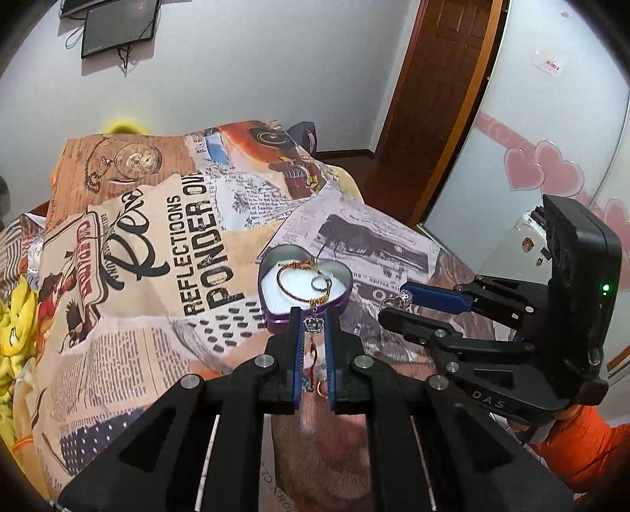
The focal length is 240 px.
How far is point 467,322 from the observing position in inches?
10.17

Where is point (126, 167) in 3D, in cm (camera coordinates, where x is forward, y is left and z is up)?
(40.7, 43.8, 20.1)

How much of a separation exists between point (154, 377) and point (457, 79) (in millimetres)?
2121

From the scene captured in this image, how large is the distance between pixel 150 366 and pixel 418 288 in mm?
230

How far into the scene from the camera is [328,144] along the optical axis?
1894mm

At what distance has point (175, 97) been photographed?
3.108ft

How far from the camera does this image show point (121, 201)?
35.3cm

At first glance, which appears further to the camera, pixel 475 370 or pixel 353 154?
pixel 353 154

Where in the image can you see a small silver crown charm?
[314,323]

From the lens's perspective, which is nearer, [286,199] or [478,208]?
[286,199]

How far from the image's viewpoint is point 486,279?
16.5 centimetres

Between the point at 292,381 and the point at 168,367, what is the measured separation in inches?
6.04

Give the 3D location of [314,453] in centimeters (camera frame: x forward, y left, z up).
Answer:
(13.8, 0.2, -15.2)

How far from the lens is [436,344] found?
0.123 m

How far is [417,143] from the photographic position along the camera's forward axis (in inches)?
68.28

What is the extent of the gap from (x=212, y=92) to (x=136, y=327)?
1.396m

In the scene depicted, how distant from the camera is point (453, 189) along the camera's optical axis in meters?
1.095

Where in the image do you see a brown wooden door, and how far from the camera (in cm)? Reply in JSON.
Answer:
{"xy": [437, 98], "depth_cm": 142.3}

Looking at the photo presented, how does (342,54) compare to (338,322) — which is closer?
(338,322)
